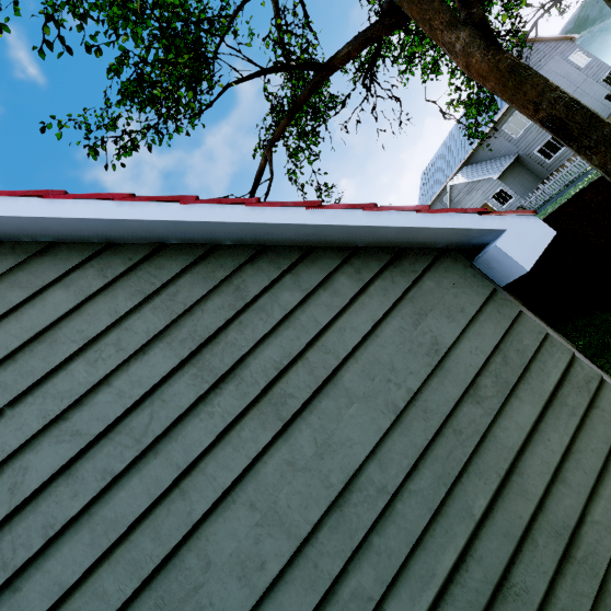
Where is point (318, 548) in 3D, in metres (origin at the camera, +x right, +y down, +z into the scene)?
(0.07, 1.36, 2.03)

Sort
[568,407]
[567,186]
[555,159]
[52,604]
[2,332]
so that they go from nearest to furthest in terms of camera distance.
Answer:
[52,604] < [2,332] < [568,407] < [567,186] < [555,159]

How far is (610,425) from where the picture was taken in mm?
2558

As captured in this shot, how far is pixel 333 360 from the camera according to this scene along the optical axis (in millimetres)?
2419

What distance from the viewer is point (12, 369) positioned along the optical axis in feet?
6.87

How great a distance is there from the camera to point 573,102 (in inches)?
169

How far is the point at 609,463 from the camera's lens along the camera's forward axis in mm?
2471

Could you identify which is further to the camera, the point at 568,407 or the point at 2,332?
the point at 568,407

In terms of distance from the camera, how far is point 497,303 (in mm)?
2769

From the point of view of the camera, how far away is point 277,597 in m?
1.92

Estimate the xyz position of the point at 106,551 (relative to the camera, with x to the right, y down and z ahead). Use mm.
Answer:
(-1056, 1301, 1888)

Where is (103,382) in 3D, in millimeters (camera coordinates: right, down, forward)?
(-1247, 473, 2156)

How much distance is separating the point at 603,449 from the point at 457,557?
1.32 meters

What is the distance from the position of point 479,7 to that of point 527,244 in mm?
4236

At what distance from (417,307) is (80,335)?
233 centimetres

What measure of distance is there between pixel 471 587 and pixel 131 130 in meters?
7.46

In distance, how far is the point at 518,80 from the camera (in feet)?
14.5

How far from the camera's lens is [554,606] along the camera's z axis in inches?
83.5

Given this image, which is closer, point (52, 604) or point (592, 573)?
point (52, 604)

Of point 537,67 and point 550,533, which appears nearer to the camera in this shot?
point 550,533

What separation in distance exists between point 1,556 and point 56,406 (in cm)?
73

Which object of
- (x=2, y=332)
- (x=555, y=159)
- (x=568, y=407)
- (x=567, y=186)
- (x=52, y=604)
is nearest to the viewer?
(x=52, y=604)

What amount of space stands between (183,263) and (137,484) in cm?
140
